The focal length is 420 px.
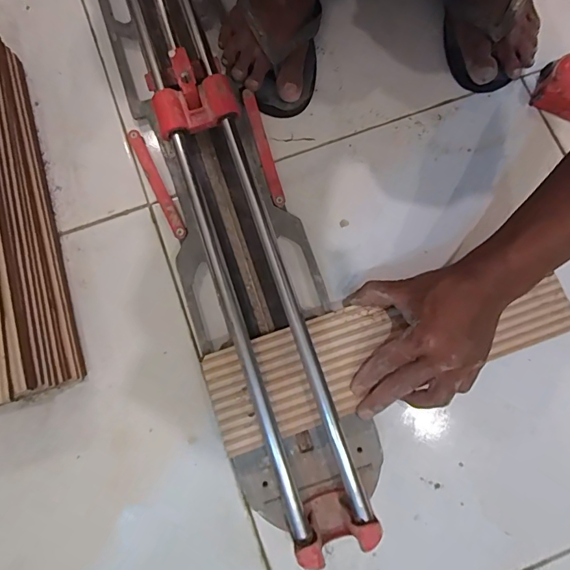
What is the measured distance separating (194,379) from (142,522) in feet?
0.49

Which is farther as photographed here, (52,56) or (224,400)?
(52,56)

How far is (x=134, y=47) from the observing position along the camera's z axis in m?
0.51

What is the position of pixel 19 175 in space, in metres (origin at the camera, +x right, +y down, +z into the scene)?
(-0.277, -0.115, 0.410)

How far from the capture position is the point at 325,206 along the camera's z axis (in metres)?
0.50

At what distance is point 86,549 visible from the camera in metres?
0.45

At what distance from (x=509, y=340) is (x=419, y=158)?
8.99 inches

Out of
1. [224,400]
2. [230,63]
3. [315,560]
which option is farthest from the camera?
[230,63]

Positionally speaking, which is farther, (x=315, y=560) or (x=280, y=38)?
(x=280, y=38)

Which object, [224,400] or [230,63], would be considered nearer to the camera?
[224,400]

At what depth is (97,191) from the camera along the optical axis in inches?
19.08

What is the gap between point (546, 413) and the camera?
0.49m

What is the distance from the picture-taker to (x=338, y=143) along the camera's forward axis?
506mm

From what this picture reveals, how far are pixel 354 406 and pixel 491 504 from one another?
17.8 centimetres

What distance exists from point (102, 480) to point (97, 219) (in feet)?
0.93

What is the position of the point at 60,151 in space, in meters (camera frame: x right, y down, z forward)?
(-0.277, -0.166, 0.484)

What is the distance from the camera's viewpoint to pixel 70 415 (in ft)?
1.50

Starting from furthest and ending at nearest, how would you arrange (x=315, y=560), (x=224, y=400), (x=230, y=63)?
(x=230, y=63) → (x=224, y=400) → (x=315, y=560)

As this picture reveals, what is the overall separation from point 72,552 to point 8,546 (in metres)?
0.07

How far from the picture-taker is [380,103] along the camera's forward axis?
0.51 meters

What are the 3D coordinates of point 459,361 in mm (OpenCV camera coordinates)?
(154, 64, 398)

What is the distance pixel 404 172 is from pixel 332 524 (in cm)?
38.6

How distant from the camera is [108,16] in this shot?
1.585 feet
